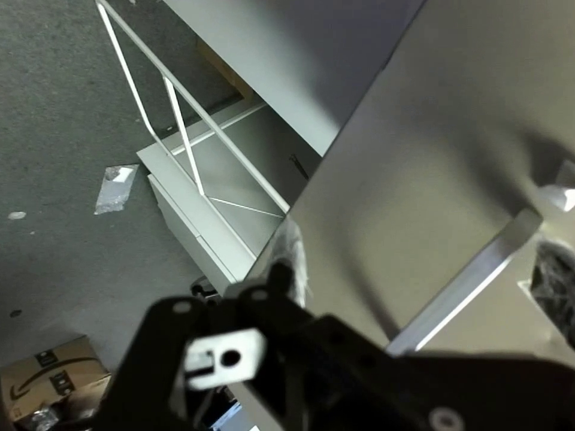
**Question:** Tell me which of the point at 423,404 and the point at 566,269 is more distant from the lens.
**Answer:** The point at 566,269, I'd say.

**Question:** Tell me which of the point at 436,363 and the point at 350,313 is more distant from the lens.
**Answer:** The point at 350,313, I'd say.

**Question:** how far is it the point at 436,363 to the point at 357,376
(Unit: cm)
**Answer:** approx 2.4 centimetres

**Question:** What's the camera's distance to the point at 357,376? (Unit: cm)
**Answer:** About 7.9 centimetres from the camera.

**Question:** Tell me the distance from the camera to the point at 456,401. (Unit: cm)
**Answer:** It's roughly 7.0 centimetres from the lens.

**Question:** How far apart are the point at 106,413 and the point at 566,269 in real space, point to point? (Unit: cm)
**Answer:** approx 13.2 centimetres

**Question:** How far are the point at 423,404 and the point at 456,401 from each other? (Unit: cm)
**Answer:** roughly 0.6 centimetres

**Question:** Looking at this photo, what's the depth of the point at 106,413? (Unit: cm)
**Answer:** I'd say 7.9 centimetres.

